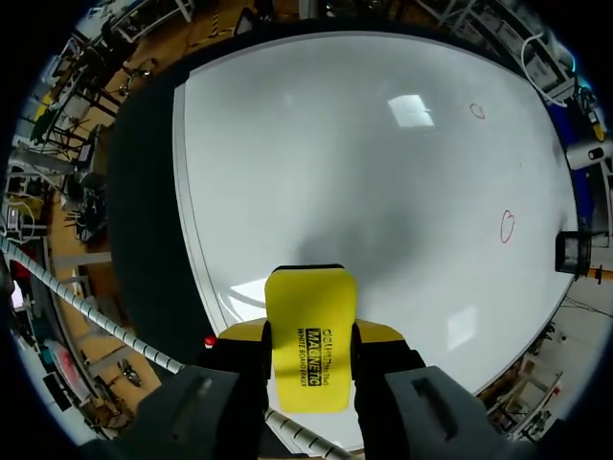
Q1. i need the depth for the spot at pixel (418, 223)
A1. About 17 cm from the camera.

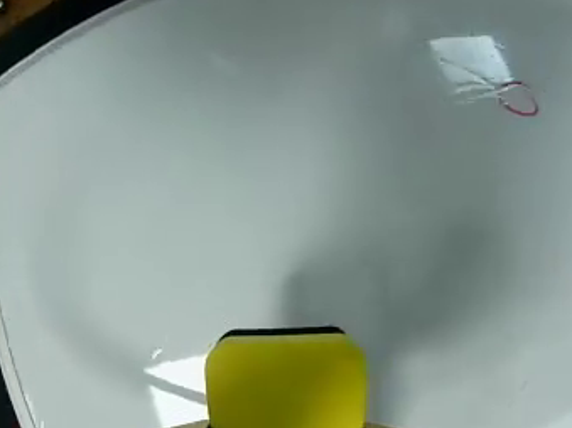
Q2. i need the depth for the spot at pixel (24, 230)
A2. About 19 cm from the camera.

